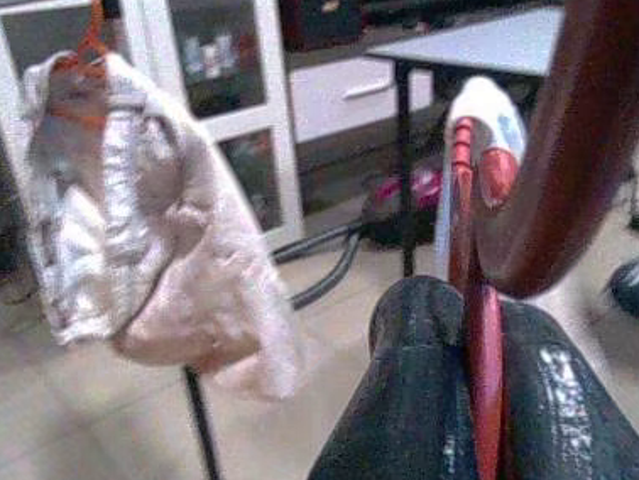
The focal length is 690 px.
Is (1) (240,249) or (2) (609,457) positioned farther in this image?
(1) (240,249)

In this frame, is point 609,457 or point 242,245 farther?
point 242,245

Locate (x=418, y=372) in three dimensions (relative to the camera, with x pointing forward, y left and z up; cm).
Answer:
(7.0, -1.0, -1.4)

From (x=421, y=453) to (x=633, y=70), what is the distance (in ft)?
0.12

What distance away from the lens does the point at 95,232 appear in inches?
31.61

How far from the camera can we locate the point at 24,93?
0.81 meters

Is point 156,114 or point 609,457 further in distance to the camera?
point 156,114

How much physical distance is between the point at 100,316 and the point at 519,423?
0.79 meters

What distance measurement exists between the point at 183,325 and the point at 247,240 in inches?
4.89

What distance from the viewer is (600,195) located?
0.185 ft

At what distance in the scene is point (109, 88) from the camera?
0.77 meters

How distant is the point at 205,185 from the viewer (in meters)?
0.75

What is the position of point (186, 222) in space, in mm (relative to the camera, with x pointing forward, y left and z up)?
(764, 140, 19)

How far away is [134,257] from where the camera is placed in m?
0.79

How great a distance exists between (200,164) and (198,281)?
0.419ft

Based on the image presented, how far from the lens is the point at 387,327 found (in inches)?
3.23

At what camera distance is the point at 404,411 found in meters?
0.07

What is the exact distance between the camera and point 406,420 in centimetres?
6.5

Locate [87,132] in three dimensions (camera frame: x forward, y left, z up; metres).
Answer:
(0.793, 0.251, 0.117)

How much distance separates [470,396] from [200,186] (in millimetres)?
697

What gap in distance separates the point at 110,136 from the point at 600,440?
0.75 m
